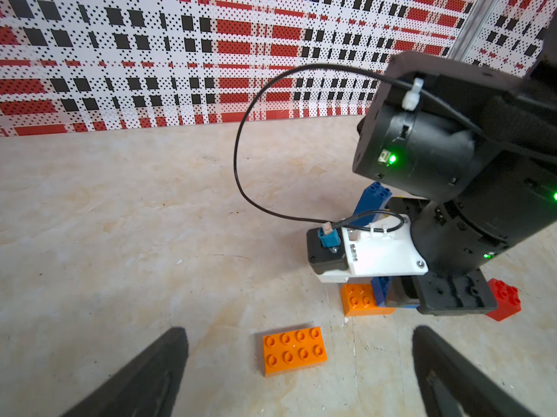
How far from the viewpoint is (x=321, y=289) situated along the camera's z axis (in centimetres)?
30.6

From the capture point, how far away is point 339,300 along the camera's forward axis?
29.9cm

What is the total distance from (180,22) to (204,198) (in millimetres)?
305

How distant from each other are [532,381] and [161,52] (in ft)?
2.379

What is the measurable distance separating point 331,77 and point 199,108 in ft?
1.148

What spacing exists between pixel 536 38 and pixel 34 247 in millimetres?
1056

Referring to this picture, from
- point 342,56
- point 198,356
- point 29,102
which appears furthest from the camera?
point 342,56

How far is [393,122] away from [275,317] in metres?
0.236

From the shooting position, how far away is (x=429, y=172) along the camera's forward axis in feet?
0.407

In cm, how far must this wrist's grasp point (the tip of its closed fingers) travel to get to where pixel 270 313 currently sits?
19.7

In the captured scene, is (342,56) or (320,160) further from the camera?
(342,56)

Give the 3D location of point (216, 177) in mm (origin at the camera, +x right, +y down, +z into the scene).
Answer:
(-107, -52, 425)

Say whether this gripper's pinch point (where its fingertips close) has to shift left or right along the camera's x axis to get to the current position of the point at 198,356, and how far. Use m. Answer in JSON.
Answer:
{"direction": "left", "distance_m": 0.087}

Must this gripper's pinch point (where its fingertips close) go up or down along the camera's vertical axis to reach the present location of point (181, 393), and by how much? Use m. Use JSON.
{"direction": "down", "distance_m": 0.111}

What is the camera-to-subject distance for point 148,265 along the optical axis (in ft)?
0.998

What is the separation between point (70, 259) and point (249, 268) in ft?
0.684

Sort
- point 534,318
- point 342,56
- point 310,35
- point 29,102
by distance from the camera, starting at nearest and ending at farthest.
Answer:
1. point 534,318
2. point 29,102
3. point 310,35
4. point 342,56

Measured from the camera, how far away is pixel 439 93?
4.32 inches

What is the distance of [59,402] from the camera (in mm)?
217

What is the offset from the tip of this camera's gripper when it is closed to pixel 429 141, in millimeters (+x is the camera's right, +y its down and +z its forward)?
(71, -82, 21)

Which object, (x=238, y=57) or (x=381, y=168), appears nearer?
(x=381, y=168)

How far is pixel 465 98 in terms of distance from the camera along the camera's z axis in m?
0.107

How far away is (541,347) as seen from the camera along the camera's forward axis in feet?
0.930

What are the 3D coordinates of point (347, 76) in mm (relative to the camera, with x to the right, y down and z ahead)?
(196, -346, 639)

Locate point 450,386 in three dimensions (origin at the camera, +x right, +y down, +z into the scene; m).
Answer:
(0.053, 0.051, 0.068)

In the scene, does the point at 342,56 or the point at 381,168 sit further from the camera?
the point at 342,56

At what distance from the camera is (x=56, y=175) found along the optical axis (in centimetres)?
38.3
